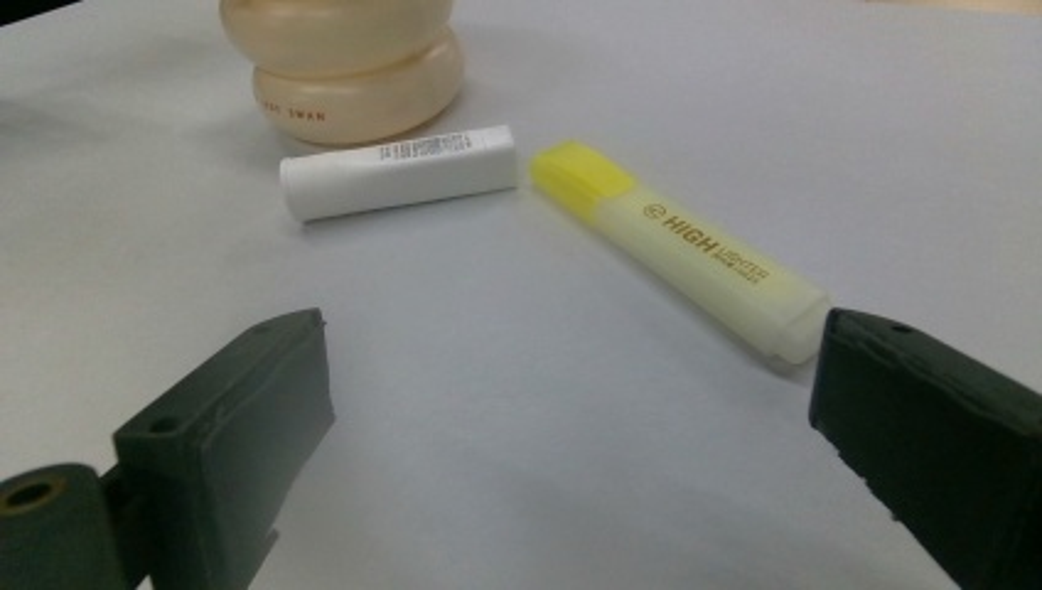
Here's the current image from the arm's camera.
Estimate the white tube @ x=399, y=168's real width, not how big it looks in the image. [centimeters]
2.3
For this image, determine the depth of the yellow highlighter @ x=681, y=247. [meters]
0.163
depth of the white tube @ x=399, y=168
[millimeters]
197
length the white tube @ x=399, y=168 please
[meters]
0.086
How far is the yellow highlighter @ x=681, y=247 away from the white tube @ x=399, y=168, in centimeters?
10.5
